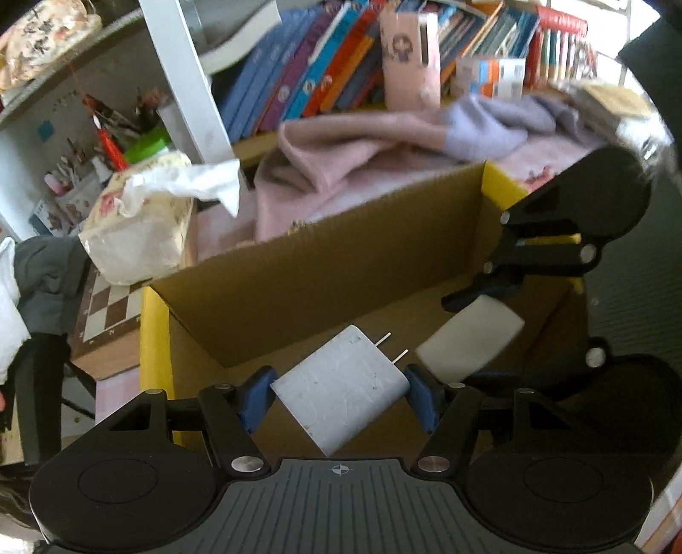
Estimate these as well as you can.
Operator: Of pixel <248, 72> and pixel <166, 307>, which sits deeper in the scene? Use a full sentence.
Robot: Of the pair pixel <248, 72> and pixel <166, 307>, the one farther out is pixel <248, 72>.
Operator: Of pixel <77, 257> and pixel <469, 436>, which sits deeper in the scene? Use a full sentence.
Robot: Of the pair pixel <77, 257> and pixel <469, 436>, the one farther out is pixel <77, 257>.
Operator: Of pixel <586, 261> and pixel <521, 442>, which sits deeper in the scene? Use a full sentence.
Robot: Of the pair pixel <586, 261> and pixel <521, 442>, the one farther out is pixel <586, 261>.
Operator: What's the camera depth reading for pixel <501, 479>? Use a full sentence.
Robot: The camera is separated from pixel <501, 479> by 5.1 centimetres.
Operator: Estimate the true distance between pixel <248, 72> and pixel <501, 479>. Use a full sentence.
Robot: Going straight from pixel <248, 72> to pixel <501, 479> covers 49.5 centimetres.
